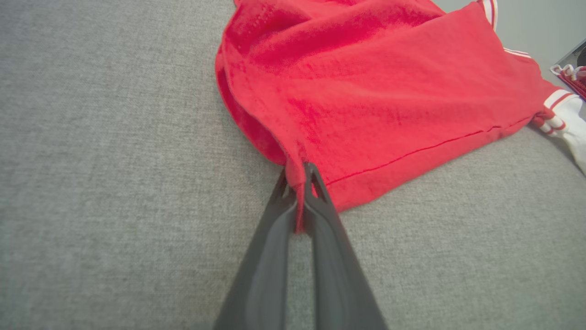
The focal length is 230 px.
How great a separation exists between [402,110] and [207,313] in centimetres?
15.8

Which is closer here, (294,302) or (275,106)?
(294,302)

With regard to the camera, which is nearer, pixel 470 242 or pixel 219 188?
pixel 219 188

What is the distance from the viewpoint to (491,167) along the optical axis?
0.155 meters

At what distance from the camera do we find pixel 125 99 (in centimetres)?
11.0

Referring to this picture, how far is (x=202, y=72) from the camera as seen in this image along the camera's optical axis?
0.132 meters

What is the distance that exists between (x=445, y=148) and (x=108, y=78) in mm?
209

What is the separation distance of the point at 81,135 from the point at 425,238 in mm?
175

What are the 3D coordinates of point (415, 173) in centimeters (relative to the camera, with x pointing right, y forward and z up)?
(7.5, 13.5, -1.0)

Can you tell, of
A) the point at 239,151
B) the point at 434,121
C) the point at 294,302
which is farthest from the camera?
the point at 434,121

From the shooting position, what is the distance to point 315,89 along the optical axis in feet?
0.476

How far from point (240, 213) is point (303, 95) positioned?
81mm

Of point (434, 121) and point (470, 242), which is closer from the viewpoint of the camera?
point (470, 242)

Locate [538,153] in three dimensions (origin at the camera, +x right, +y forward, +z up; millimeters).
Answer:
(212, 181, 4)

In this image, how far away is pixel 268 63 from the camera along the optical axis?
0.475 ft

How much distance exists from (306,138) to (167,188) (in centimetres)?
7.4

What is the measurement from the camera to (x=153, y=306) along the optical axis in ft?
0.253

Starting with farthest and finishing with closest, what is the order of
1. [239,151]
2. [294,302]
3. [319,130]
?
[319,130], [239,151], [294,302]

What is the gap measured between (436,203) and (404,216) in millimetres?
26

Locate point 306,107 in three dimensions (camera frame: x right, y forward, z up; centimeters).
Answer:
(0.8, 13.6, 3.1)

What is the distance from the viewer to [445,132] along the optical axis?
0.522 feet

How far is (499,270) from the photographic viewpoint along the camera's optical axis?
120mm

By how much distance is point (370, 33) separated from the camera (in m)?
0.189
